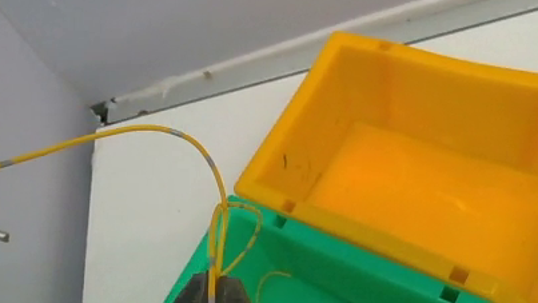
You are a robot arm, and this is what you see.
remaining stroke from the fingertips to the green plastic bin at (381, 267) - 57 mm
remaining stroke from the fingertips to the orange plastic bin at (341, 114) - 192 mm
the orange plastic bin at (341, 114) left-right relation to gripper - Right
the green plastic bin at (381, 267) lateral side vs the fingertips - Right
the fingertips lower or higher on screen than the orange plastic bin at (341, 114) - Lower
